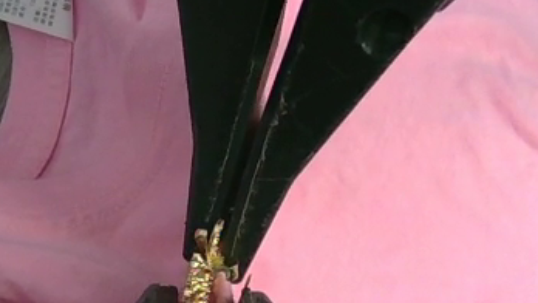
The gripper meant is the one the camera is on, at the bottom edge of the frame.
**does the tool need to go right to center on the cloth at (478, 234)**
yes

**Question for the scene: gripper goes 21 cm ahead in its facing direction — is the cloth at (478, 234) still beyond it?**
no

